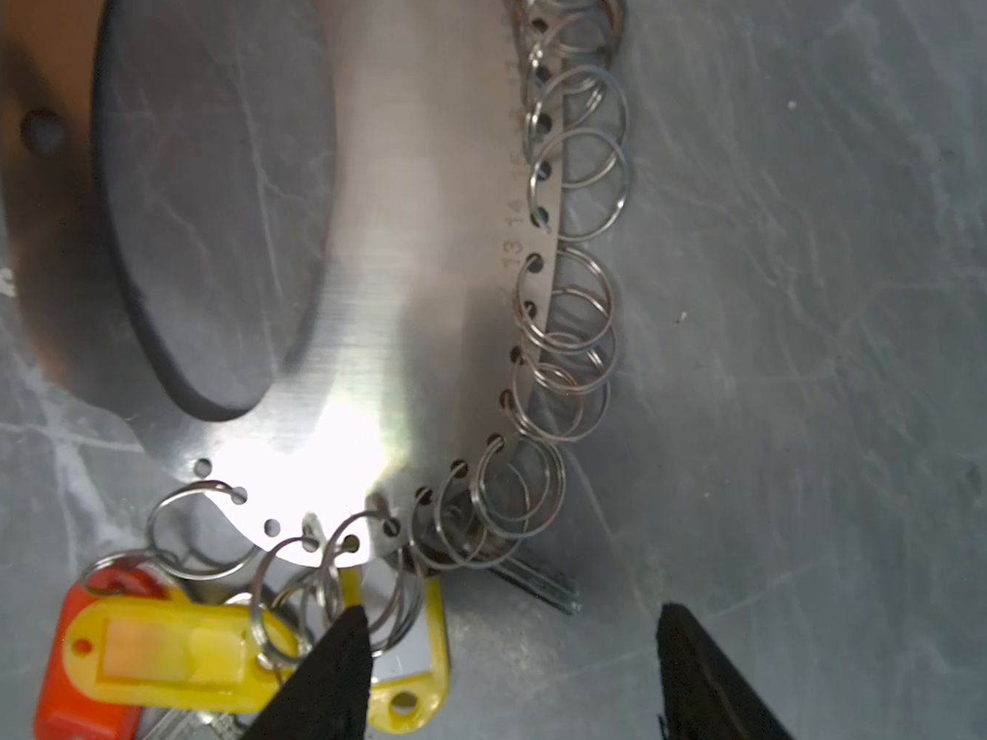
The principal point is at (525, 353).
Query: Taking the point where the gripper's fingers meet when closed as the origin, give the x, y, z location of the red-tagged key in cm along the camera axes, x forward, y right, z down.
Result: 1.7, -9.6, 3.1
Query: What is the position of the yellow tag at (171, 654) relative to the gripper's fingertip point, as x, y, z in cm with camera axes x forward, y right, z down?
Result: 1.6, -7.5, 1.4
